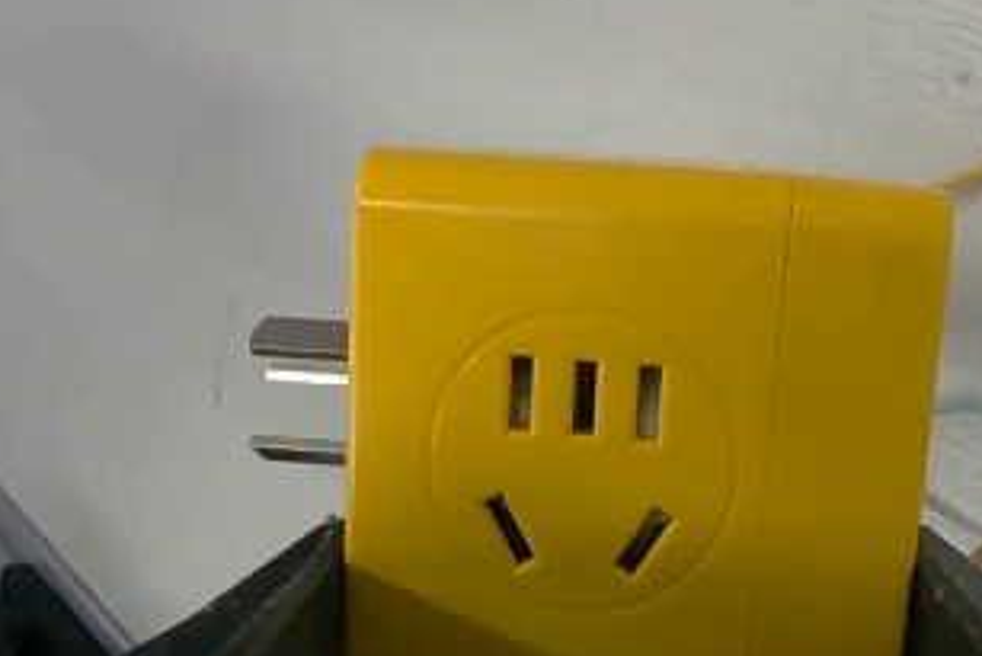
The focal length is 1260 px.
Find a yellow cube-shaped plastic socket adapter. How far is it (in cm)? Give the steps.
Position in the image: (644, 385)
Endpoints: (353, 421), (921, 469)
Apparent size = √((921 - 353)² + (469 - 421)²) = 570 px
Physical size ≈ 5.6 cm
Depth = focal length · physical size / apparent size = 1260 · 5.6 / 570 = 12.4 cm
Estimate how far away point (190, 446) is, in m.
0.467
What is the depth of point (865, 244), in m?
0.119
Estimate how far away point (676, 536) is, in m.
0.124
